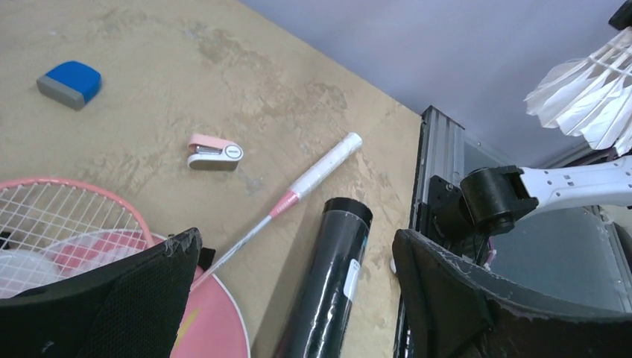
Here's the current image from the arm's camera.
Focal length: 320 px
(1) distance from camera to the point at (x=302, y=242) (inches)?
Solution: Approx. 16.3 inches.
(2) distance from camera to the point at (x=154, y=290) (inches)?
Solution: Approx. 4.1 inches.
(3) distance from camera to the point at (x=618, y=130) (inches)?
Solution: Approx. 7.2 inches.
